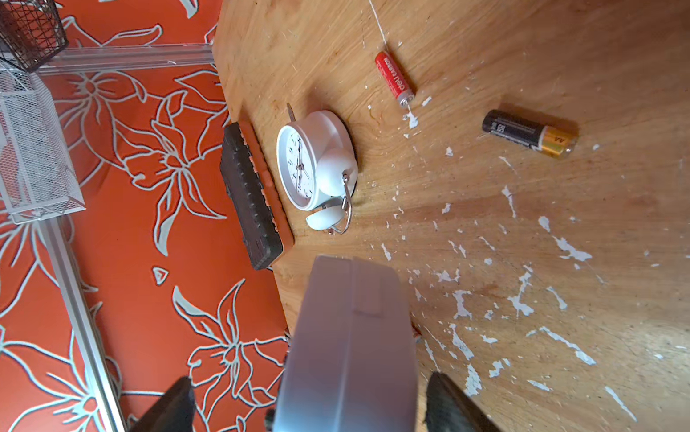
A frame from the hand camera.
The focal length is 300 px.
<question>which one closer to camera, the black battery seen at <530, 133> or the point at <525, 313>?</question>
<answer>Going with the black battery seen at <530, 133>.</answer>
<question>which one closer to camera, the point at <300, 127> or the point at <599, 24>?</question>
<answer>Going with the point at <599, 24>.</answer>
<question>which one closer to camera, the point at <628, 132> or the point at <440, 102>?</question>
<answer>Going with the point at <628, 132>.</answer>
<question>which one closer to camera, the point at <623, 87> or the point at <442, 412>?</question>
<answer>Going with the point at <442, 412>.</answer>
